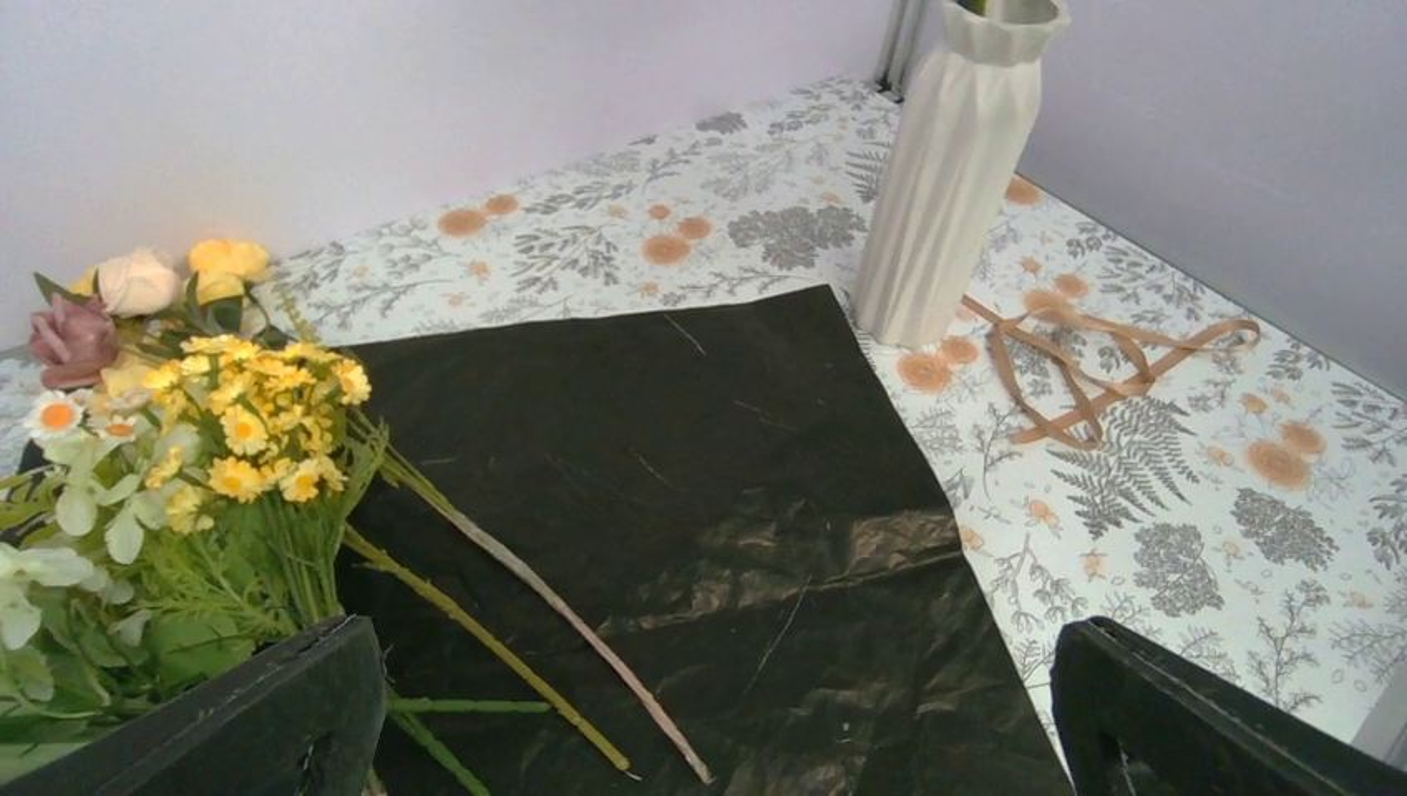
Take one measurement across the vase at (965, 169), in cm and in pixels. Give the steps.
True size ≈ 7.6 cm
Endpoints: (893, 144), (1008, 184)
Size in pixels = √((1008 - 893)² + (184 - 144)²) = 122 px
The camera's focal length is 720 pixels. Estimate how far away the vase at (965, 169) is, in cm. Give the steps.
Depth = focal length × true size / size in pixels = 720 × 7.6 / 122 = 44.9 cm
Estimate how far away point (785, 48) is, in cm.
77.3
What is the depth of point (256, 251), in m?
0.544
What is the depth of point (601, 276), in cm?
59.1
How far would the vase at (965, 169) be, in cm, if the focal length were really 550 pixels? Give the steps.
Depth = focal length × true size / size in pixels = 550 × 7.6 / 122 = 34.3 cm
